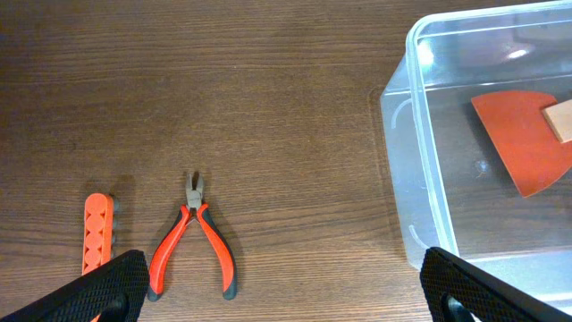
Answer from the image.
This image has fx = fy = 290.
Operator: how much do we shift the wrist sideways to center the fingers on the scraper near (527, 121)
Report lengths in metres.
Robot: 0.223 metres to the right.
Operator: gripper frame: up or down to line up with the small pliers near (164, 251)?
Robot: Shift down.
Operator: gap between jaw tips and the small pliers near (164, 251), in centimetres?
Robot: Something like 18.9 centimetres.
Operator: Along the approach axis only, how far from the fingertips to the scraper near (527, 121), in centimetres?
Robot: Approximately 18.6 centimetres.
